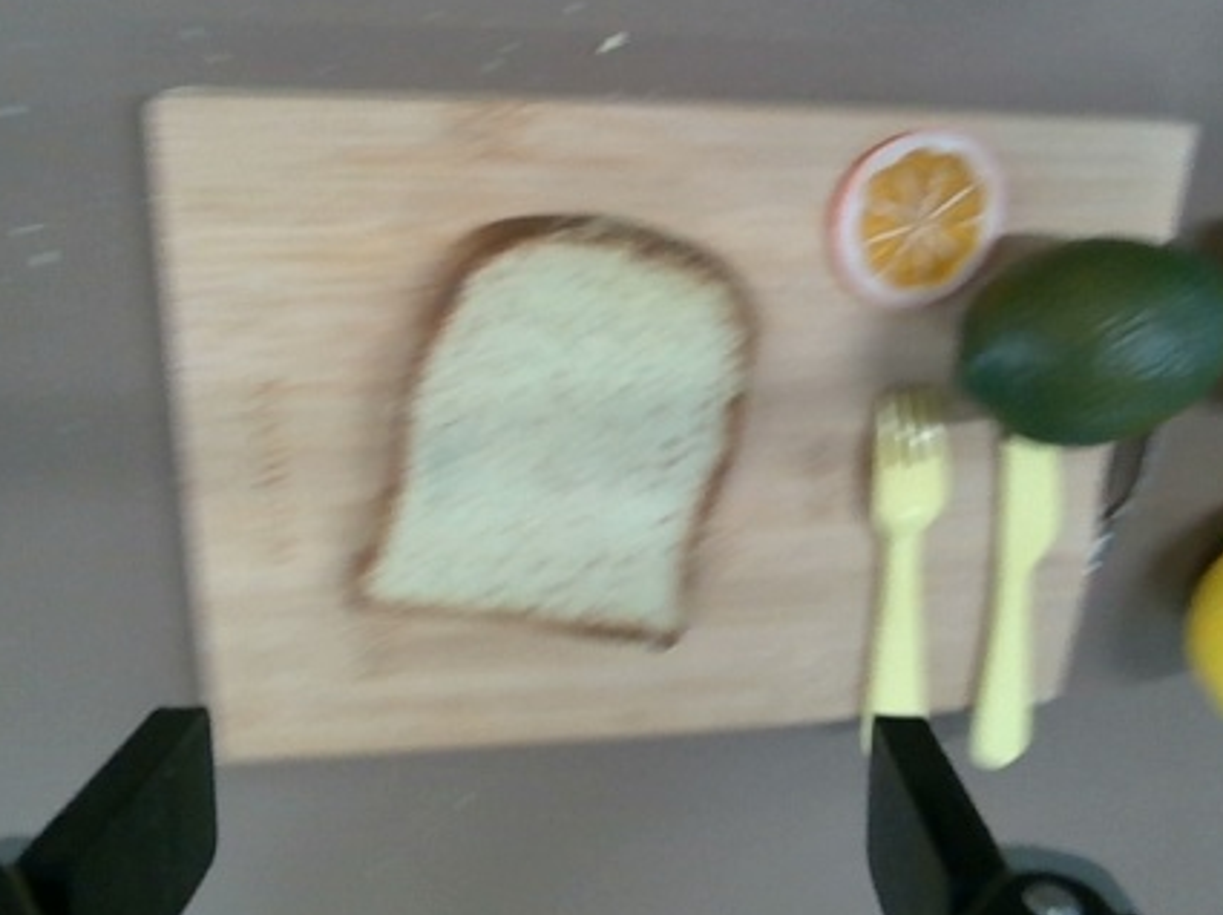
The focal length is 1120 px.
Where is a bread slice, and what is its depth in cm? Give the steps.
Position in the image: (576, 389)
Edge pixels: (408, 388), (723, 469)
Size in pixels = √((723 - 408)² + (469 - 388)²) = 325 px
True size ≈ 11.0 cm
Depth = focal length · true size / size in pixels = 1120 · 11.0 / 325 = 37.9 cm
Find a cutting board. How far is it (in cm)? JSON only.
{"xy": [309, 214], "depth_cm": 33.0}
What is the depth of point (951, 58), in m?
0.359
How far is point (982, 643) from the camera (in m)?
0.433
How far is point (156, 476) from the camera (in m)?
0.367
